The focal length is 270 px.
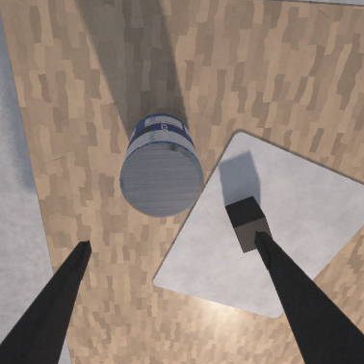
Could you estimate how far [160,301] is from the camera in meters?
0.46

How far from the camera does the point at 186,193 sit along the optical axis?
238 millimetres

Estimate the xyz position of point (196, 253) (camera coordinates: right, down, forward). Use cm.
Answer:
(2.1, 11.0, 41.3)

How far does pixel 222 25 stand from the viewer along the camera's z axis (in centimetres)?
27.7

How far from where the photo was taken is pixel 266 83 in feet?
1.01

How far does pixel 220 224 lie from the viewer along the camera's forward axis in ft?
1.28

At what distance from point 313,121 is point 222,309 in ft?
1.14

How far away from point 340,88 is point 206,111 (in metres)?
0.15

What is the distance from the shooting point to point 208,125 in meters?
0.33

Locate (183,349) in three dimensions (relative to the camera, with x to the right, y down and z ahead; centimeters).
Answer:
(0.2, 33.0, 53.1)

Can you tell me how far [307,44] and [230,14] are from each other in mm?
89

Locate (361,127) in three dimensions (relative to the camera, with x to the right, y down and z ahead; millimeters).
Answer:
(219, -67, 341)

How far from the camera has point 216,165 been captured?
1.147 feet

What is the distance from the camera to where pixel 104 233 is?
1.270 feet

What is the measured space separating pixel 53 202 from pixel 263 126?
0.29 m

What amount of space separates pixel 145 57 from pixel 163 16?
4.2 cm

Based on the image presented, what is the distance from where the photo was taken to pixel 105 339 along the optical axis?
0.50m
